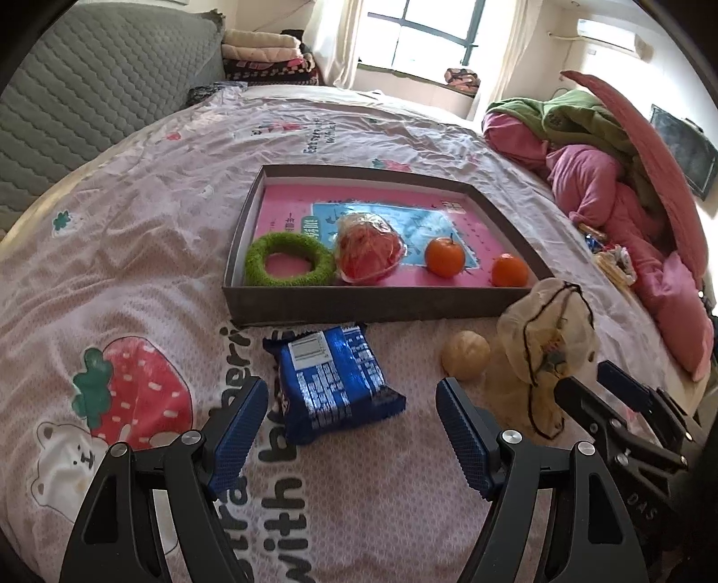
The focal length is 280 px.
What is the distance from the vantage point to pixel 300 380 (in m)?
0.140

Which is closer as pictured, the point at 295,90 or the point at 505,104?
the point at 505,104

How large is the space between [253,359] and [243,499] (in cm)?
8.6

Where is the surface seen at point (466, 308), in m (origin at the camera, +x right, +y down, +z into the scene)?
(0.089, 0.001, 0.211)

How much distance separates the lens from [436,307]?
20.3 centimetres

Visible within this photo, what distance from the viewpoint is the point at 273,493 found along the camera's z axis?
0.118 meters

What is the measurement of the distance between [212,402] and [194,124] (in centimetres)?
66.3

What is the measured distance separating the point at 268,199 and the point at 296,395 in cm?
24.9

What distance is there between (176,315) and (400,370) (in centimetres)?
16.4

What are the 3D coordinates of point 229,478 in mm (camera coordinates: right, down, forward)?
(-38, 52, 67)

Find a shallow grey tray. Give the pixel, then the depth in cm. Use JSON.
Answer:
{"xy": [251, 206], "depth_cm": 25.6}

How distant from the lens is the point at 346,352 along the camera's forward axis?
15.3cm

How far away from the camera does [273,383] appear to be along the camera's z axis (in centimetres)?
15.5

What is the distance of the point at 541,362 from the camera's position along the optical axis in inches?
5.76

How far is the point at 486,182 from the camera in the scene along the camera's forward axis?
48.1cm

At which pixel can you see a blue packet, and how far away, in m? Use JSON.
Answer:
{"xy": [334, 381], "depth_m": 0.140}

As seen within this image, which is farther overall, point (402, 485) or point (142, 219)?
point (142, 219)

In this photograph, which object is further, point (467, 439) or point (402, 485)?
point (402, 485)

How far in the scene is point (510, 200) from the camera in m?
0.446

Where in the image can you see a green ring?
[289,265]
